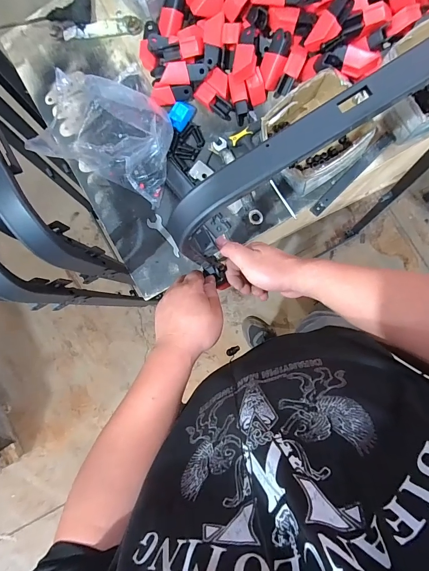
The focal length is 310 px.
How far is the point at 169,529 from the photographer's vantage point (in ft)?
0.759

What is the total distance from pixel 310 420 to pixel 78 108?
69.0 centimetres

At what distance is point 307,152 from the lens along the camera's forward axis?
272 millimetres

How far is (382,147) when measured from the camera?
55.2 cm

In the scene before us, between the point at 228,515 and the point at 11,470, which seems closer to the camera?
the point at 228,515

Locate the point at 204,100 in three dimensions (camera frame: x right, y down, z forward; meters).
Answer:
(-0.018, -0.342, 0.575)

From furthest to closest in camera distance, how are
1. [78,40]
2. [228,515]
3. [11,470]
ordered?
[11,470] → [78,40] → [228,515]

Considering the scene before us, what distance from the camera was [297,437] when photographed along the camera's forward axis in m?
0.255

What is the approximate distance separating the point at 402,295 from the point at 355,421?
146 mm

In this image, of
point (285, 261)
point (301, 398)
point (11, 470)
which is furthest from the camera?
point (11, 470)

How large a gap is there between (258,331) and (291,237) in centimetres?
42.9

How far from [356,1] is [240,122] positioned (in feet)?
0.869

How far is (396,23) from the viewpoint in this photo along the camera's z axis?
0.536m

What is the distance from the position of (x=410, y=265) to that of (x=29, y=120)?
56.43 inches

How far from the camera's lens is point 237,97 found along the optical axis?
0.579 meters

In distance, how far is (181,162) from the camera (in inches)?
23.69

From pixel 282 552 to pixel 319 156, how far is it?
0.569 m

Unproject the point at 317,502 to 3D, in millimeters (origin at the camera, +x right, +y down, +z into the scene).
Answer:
(67, 141, 202)

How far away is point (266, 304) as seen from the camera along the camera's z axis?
1.347 metres

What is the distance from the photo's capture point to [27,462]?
1.479m

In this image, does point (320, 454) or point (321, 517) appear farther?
point (320, 454)

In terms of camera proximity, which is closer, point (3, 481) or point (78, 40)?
point (78, 40)

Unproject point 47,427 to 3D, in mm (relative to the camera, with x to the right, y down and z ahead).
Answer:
(-790, 672, 1472)
